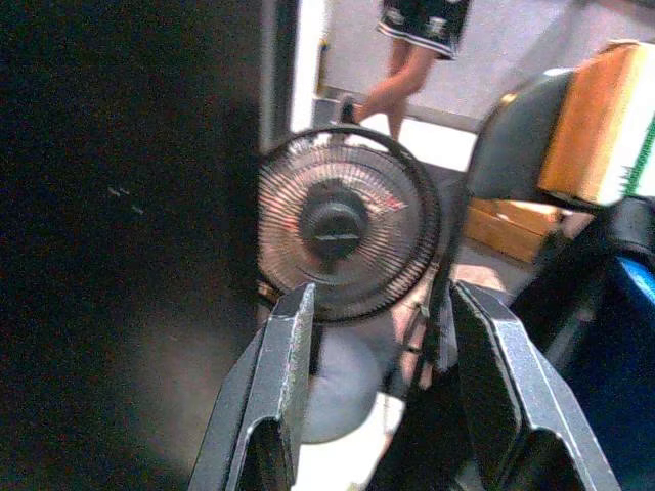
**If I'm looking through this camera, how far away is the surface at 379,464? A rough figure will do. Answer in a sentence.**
The camera is 23 inches from the surface at 379,464.

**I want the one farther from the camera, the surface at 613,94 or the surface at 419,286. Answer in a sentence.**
The surface at 419,286 is more distant.

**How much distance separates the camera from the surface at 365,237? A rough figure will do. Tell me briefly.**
24 inches from the camera.

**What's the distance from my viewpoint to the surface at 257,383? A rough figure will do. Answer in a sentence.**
It's about 3 inches away.

